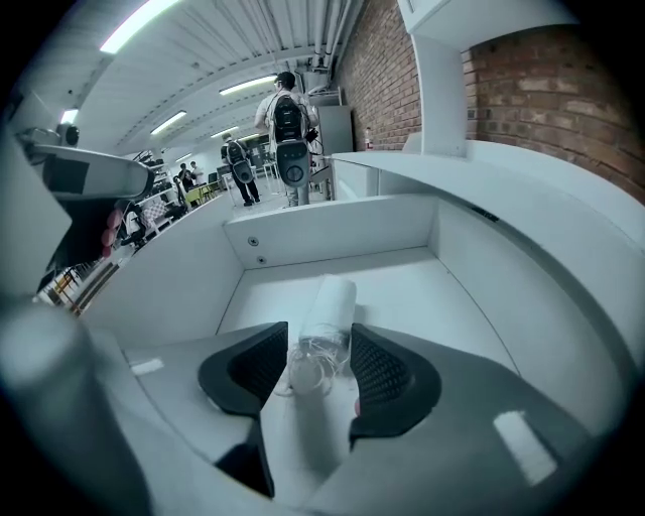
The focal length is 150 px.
### What's the camera's distance to the open white drawer at pixel 332,233?
roughly 18.8 centimetres

### What's the camera's distance to point 347,289?
roughly 12.6 centimetres

### What's the camera's distance to point 343,267?
roughly 19.6 centimetres

### What's the camera's distance to point 274,295?
roughly 17.4 centimetres

### What's the camera's distance to point 462,273?
roughly 13.7 centimetres

### What's the camera's distance to the small white cylinder at pixel 332,299?
roughly 11.6 centimetres

### Are the camera and point 350,374 separated by more than 5 centimetres?
yep

